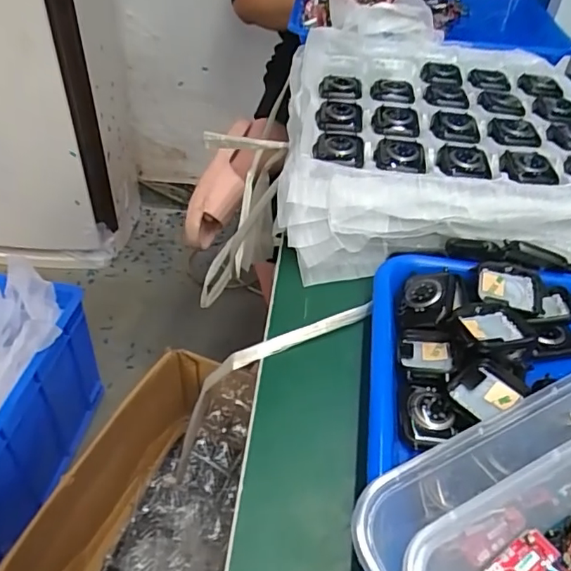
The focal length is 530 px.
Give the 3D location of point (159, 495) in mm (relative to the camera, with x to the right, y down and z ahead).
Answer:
(-216, 361, 912)

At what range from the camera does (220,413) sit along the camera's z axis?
923 mm

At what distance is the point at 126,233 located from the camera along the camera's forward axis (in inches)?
59.91

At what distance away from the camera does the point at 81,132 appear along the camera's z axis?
1.289m

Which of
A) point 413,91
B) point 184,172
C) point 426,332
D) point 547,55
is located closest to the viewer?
point 426,332

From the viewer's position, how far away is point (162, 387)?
1000 millimetres

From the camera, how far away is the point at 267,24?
114.8 cm

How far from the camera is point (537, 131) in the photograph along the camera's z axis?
0.437 metres

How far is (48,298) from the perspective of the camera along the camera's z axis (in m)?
0.959

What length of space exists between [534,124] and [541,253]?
143 millimetres

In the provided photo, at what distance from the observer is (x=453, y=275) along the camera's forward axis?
14.31 inches

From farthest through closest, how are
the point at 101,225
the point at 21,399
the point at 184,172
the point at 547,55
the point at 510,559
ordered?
1. the point at 184,172
2. the point at 101,225
3. the point at 21,399
4. the point at 547,55
5. the point at 510,559

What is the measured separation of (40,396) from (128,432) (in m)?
0.177

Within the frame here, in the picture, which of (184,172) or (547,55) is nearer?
(547,55)

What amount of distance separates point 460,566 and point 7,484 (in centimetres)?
80.7

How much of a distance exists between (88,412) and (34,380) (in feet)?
0.901

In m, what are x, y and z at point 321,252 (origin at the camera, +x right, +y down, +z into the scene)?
(0.027, -0.024, 0.390)

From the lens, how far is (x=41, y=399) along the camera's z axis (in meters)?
0.907

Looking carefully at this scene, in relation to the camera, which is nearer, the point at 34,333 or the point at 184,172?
the point at 34,333

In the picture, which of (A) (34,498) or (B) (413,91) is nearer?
(B) (413,91)

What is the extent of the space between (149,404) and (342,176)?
0.746 metres

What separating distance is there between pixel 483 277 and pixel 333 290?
105 millimetres

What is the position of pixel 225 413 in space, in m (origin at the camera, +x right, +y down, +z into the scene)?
(-0.105, 0.222, 0.925)
